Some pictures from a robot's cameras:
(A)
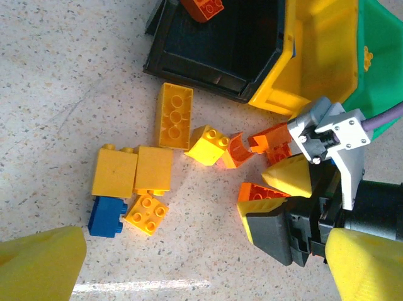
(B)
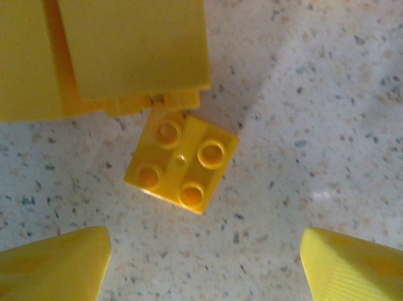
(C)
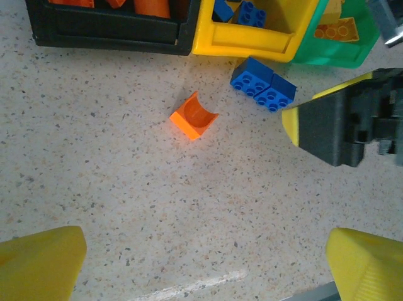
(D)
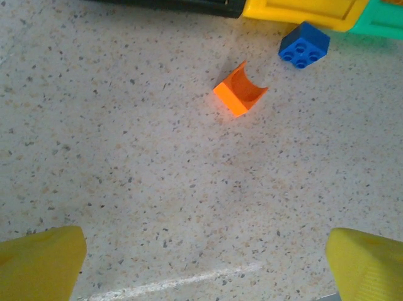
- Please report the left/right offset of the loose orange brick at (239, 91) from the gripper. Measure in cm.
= right 2.8
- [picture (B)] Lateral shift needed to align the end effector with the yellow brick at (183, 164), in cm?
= left 0.7
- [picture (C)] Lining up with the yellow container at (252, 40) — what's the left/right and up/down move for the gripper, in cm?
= right 4.4, then up 6.0
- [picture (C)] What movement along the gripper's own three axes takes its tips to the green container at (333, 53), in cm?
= right 15.1, then up 4.4, then forward 24.4
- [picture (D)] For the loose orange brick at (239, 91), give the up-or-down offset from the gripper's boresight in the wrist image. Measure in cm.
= up 2.5
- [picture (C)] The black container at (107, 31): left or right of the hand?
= left
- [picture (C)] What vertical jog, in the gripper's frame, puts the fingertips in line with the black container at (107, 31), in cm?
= up 6.9
